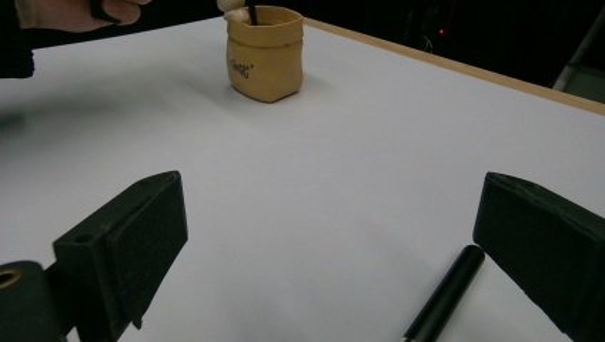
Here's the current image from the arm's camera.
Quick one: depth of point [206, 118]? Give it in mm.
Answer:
I'd estimate 297 millimeters.
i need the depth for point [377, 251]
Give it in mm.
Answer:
Close to 183 millimeters.
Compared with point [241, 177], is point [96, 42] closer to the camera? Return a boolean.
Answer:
False
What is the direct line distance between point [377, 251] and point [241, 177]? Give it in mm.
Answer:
It's about 111 millimeters.
